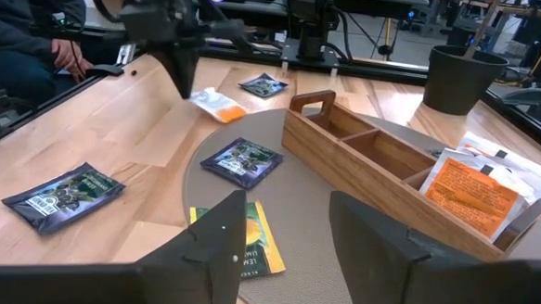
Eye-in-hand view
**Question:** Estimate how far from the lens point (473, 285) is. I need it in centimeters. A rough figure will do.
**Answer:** approximately 5 cm

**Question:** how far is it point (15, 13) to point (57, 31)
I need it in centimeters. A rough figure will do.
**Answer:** approximately 63 cm

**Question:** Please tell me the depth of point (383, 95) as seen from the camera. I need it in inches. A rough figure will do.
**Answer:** approximately 23 in

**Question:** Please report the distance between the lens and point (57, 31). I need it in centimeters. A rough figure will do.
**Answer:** approximately 67 cm

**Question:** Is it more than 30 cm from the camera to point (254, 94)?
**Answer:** yes

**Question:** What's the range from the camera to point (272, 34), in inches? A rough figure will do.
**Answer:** approximately 40 in

